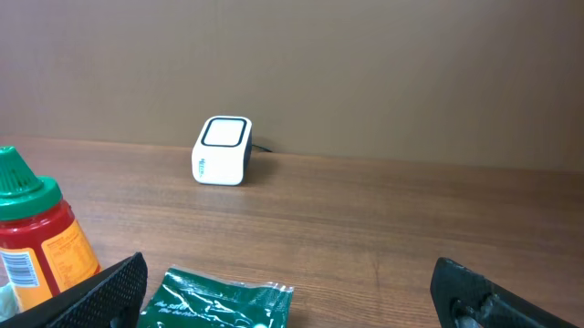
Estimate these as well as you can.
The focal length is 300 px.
[request] Report the horizontal and vertical correction that brings the gripper in line with the pouch at 219,305. Use mm. Roughly is fine. Say it as you would aloud.
[reply] left by sixty-five millimetres / down by one hundred sixty-one millimetres
[request] you're the gripper. is the bottle at 36,238 less than 500 millimetres from your fingertips? (yes/no)
[reply] yes
[request] my fingertips and the scanner at 222,149: how far apart? Use mm. Roughly is fine. Say it as you would aloud.
[reply] four hundred twenty-three millimetres
[request] how far forward must the claw go to be level with the pouch at 219,305
Use mm. Roughly is fine. Say it as you would aloud.
[reply] one hundred twenty millimetres
